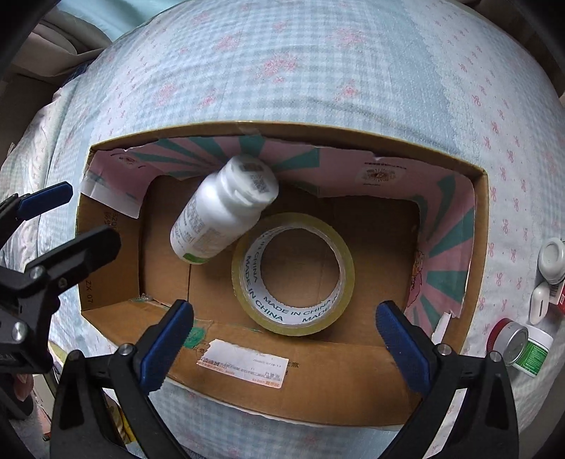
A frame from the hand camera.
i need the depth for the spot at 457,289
The z-distance from the camera to the spot at 457,289 is 0.093 m.
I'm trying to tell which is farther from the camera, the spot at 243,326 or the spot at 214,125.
Given the spot at 243,326 and the spot at 214,125, the farther one from the lens is the spot at 243,326.
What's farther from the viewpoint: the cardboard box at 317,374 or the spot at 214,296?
Of the cardboard box at 317,374 and the spot at 214,296, the one sitting further away is the spot at 214,296.
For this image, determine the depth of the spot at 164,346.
The spot at 164,346 has a depth from the camera of 0.074 m.
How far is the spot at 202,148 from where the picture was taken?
The camera is separated from the spot at 202,148 by 0.132 m.
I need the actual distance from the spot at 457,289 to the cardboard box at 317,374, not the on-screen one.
Straight-line distance, the spot at 457,289 to the cardboard box at 317,374: 0.113 m.
